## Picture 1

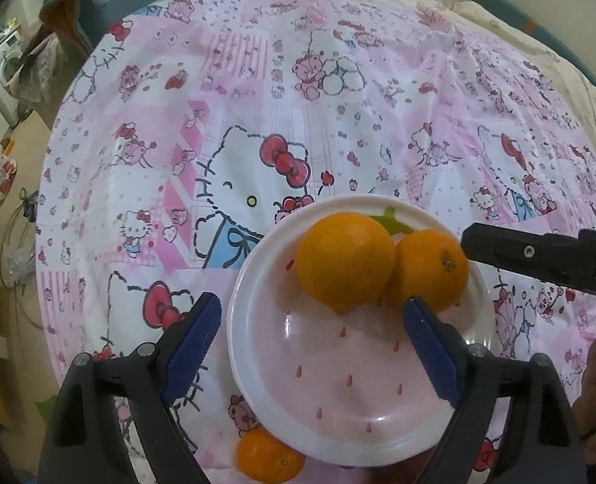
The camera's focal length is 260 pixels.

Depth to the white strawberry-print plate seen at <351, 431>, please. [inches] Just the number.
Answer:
5.3
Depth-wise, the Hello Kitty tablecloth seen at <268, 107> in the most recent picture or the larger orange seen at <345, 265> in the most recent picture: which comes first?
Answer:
larger orange
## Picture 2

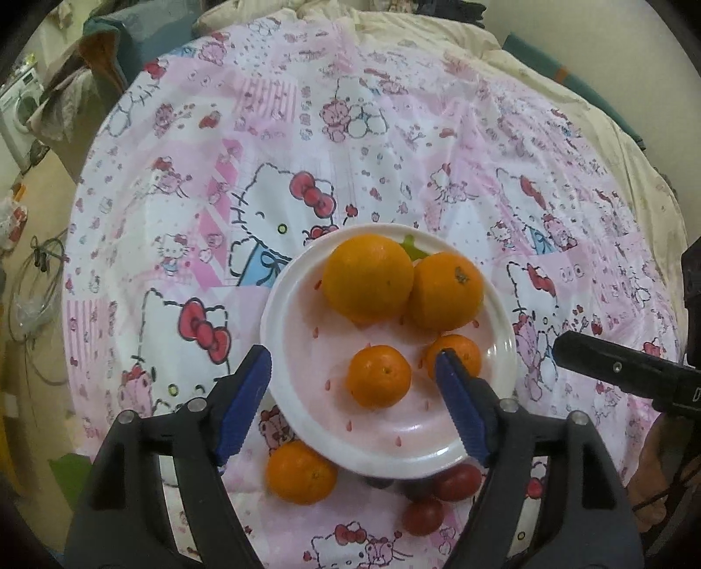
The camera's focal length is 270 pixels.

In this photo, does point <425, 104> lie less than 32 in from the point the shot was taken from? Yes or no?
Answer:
yes
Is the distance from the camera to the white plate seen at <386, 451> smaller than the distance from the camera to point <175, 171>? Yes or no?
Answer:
yes
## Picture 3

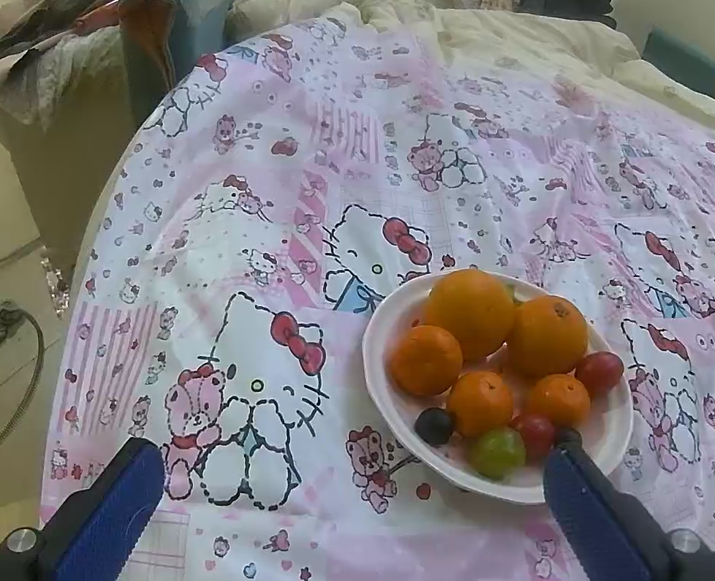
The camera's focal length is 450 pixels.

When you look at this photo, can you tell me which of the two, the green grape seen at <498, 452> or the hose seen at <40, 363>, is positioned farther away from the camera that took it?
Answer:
hose
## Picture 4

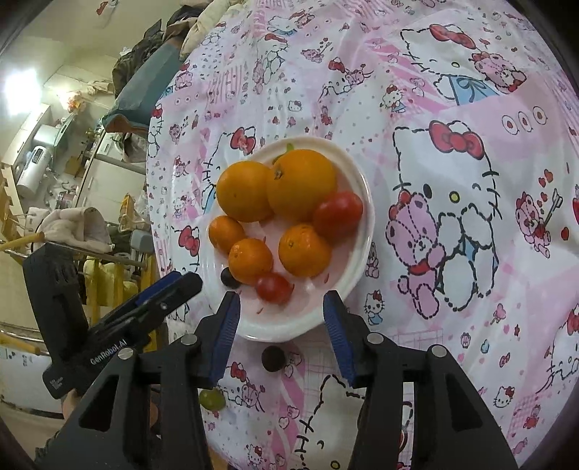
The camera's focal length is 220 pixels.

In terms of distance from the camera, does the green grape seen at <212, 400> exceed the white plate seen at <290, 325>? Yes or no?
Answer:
yes
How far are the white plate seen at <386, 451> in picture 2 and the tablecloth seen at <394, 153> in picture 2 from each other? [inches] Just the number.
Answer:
10.9
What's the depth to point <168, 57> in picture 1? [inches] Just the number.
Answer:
8.8
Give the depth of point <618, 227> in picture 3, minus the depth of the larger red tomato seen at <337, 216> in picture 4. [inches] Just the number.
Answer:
12.0
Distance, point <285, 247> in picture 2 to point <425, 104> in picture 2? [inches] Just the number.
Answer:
13.3
